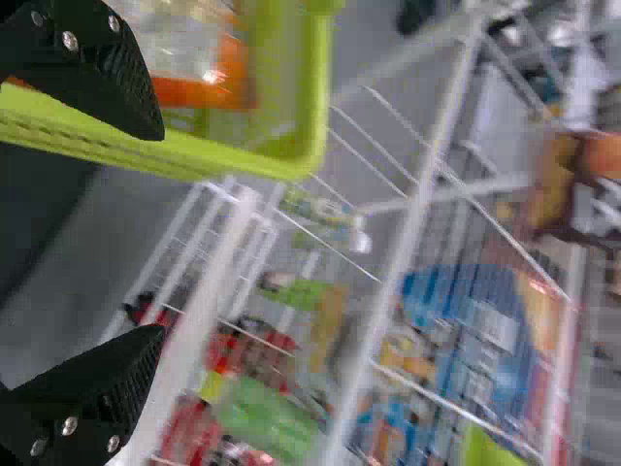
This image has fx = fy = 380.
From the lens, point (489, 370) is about 38.6 centimeters away.
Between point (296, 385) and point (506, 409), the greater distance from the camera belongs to point (296, 385).
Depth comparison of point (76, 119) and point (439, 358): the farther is point (439, 358).
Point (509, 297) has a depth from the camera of 40.8 centimeters.
